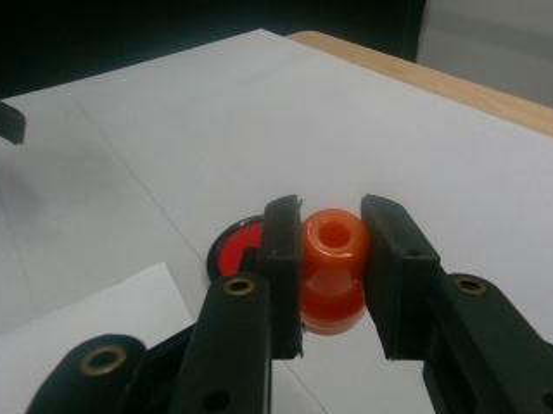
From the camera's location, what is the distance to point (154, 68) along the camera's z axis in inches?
19.01

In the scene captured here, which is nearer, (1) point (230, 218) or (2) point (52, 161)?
(1) point (230, 218)

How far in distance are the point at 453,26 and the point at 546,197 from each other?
151.1 cm

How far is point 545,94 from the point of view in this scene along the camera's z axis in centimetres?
132.0

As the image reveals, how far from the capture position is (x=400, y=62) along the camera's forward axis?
502 mm

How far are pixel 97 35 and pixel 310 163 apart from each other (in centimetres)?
37.9

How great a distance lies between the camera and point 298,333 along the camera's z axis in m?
0.08

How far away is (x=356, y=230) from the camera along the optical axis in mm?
92

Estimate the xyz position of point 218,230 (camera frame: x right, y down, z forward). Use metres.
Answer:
(-0.039, 0.016, 0.259)

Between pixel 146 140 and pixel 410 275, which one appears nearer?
pixel 410 275

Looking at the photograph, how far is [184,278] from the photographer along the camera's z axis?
0.23m

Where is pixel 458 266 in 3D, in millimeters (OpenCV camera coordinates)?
(110, 36, 219)

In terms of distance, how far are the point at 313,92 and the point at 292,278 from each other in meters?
0.36

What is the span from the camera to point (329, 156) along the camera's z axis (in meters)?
0.32

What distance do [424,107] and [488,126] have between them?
0.06 meters

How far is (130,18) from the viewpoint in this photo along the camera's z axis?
523mm

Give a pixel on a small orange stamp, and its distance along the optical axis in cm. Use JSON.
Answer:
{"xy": [332, 250], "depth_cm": 9.0}

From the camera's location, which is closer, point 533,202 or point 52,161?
point 533,202
